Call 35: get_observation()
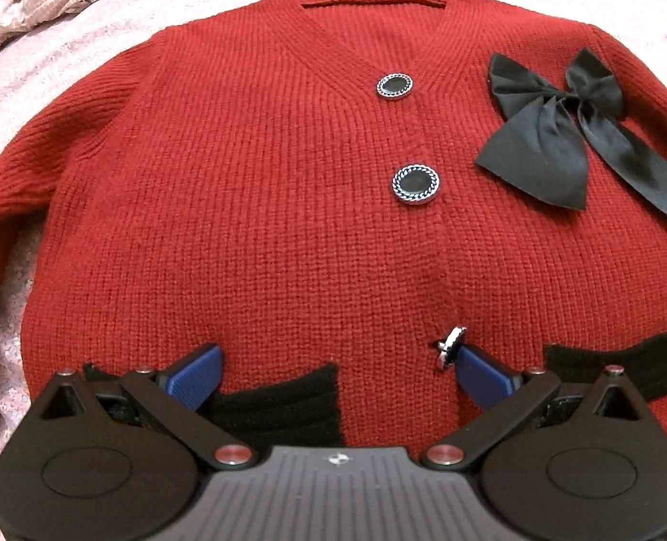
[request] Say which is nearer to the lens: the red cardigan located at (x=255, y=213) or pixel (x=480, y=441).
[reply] pixel (x=480, y=441)
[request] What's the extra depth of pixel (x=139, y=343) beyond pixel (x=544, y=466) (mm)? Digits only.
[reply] 88
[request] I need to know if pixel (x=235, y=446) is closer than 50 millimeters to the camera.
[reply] no
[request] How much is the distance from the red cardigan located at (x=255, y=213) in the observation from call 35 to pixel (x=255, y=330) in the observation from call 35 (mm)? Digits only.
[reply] 53
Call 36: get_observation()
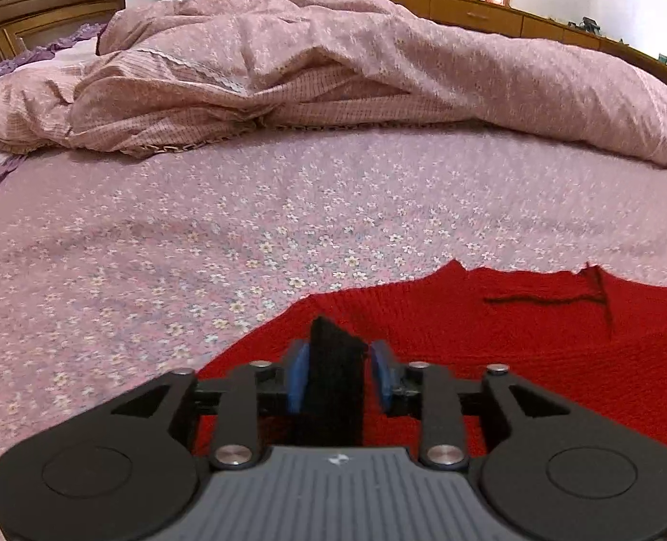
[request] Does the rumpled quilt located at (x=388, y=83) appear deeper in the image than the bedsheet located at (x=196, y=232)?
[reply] yes
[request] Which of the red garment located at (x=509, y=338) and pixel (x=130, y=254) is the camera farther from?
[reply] pixel (x=130, y=254)
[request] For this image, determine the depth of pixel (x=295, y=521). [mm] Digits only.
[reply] 44
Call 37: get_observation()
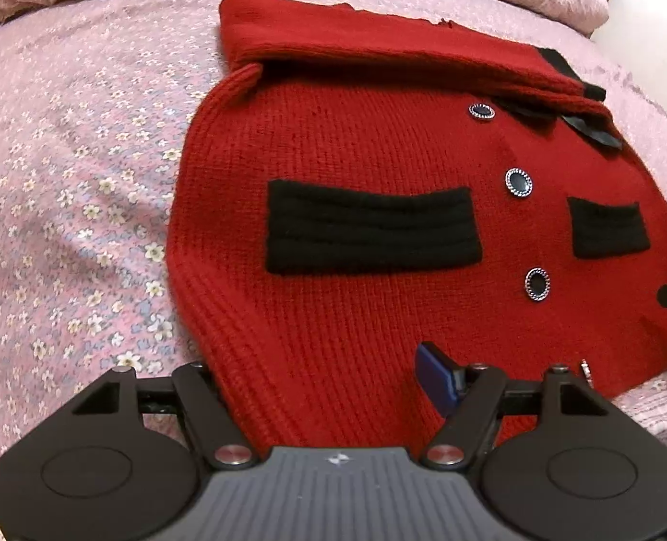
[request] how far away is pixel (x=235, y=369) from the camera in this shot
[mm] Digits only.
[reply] 123
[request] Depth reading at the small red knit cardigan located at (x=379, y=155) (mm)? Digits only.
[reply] 199
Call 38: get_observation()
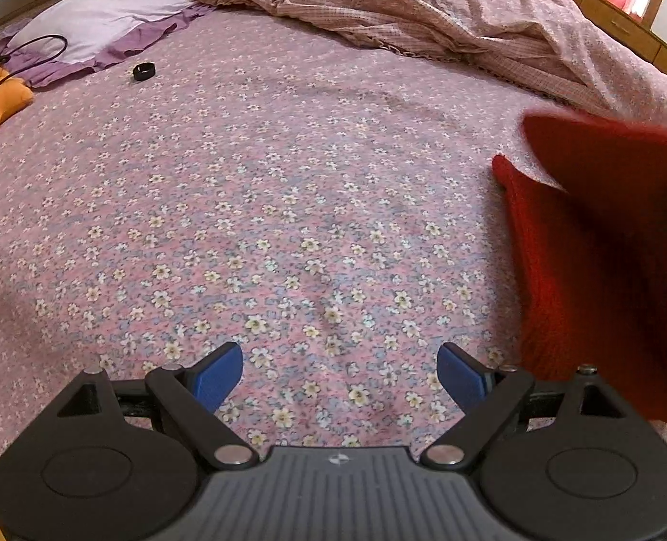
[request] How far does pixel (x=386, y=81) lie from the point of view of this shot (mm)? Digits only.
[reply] 410
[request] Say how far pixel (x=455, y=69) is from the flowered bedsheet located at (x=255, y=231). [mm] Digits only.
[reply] 453
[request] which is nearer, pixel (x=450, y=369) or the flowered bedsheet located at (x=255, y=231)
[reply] pixel (x=450, y=369)
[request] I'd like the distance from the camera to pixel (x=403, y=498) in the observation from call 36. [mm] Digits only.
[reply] 49
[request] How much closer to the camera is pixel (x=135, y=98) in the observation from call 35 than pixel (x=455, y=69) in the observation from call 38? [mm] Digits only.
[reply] 283
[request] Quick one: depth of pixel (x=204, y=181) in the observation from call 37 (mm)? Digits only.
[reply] 167
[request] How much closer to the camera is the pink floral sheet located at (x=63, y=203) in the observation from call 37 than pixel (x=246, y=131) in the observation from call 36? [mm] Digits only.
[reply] 325
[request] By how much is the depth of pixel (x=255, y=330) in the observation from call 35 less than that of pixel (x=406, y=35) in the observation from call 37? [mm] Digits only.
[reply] 137
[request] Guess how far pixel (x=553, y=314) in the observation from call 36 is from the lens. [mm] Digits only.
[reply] 233
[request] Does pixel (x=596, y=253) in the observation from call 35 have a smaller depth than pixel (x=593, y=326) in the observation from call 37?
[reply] yes
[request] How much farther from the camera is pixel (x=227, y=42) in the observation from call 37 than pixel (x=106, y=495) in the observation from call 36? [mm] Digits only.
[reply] 189
